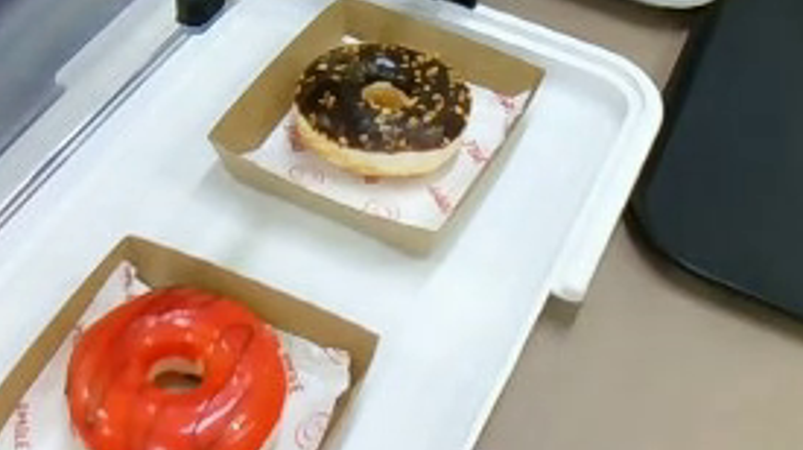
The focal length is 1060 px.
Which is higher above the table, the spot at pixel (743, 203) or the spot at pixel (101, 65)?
The spot at pixel (101, 65).

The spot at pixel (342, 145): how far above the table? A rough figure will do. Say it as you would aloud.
Three centimetres.

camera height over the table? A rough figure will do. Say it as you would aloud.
Forty centimetres.

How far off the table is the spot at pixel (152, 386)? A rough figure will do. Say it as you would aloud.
Four centimetres.

